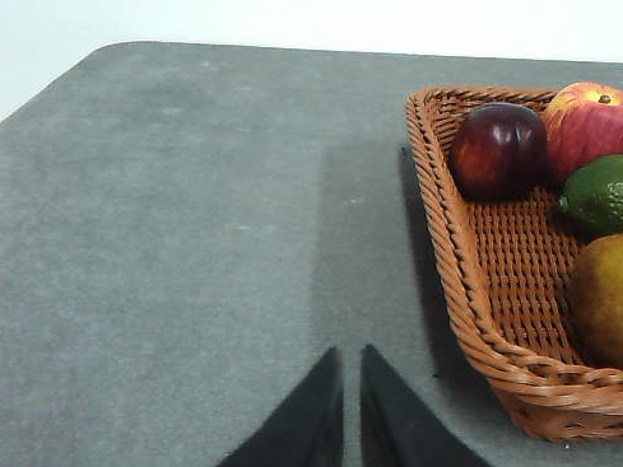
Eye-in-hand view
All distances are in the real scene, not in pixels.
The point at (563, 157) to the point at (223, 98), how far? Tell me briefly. Close to 0.331 m.
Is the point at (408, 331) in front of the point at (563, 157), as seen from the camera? yep
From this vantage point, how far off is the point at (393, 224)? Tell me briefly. Around 0.382 m.
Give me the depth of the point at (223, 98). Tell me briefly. Approximately 0.569 m.
